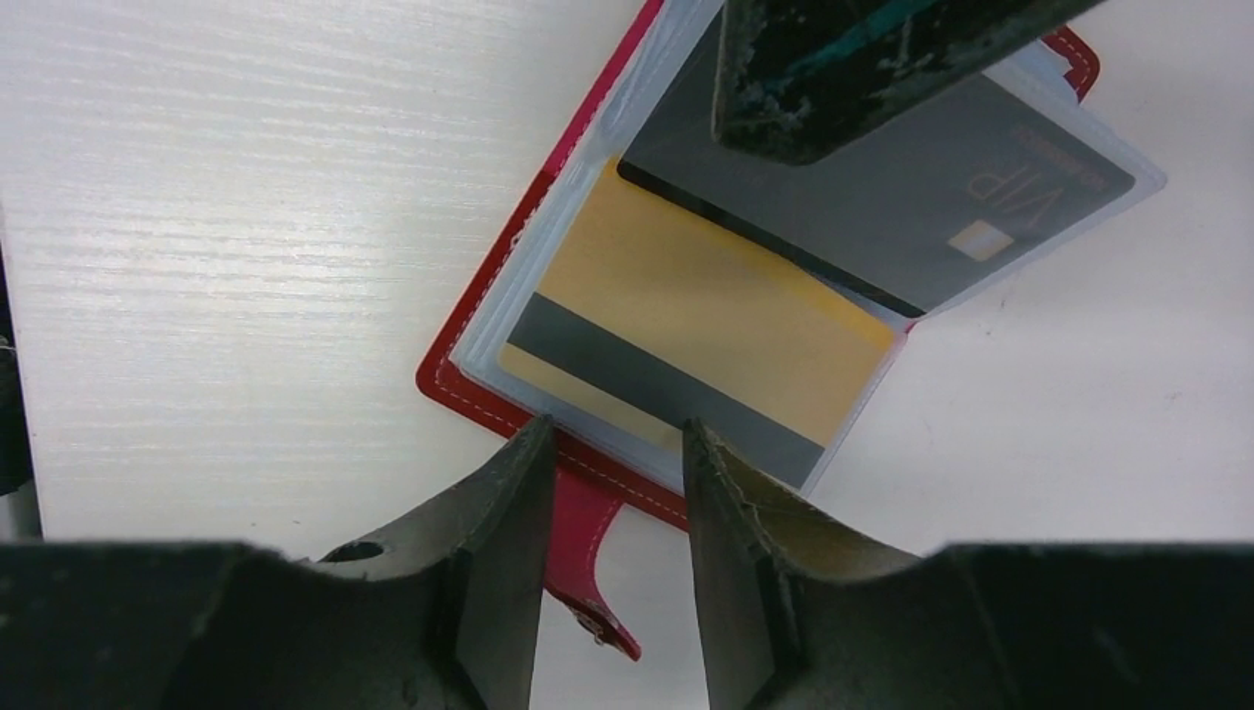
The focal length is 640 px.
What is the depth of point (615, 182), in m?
0.134
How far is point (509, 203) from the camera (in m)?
0.142
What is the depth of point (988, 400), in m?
0.185
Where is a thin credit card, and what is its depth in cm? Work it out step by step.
Location: (676, 329)
Edge pixels: (646, 442), (753, 244)
Apparent size = sqrt((753 - 646)^2 + (442 - 244)^2) = 225 px
Physical size: about 5.2 cm
Depth = focal length * physical size / apparent size = 640 * 5.2 / 225 = 14.8 cm
